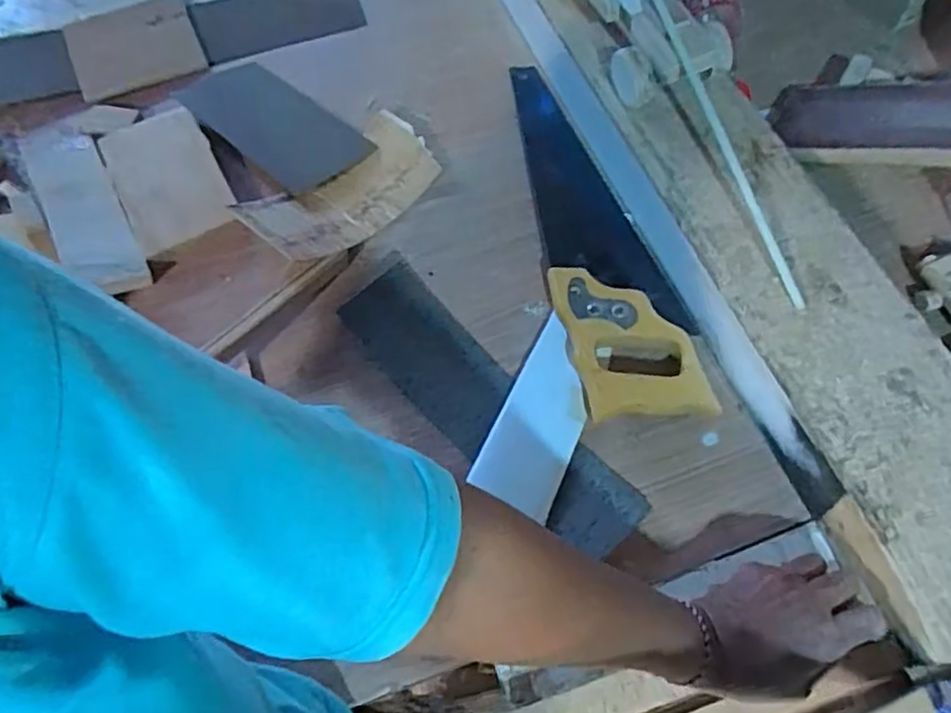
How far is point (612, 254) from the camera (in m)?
0.569
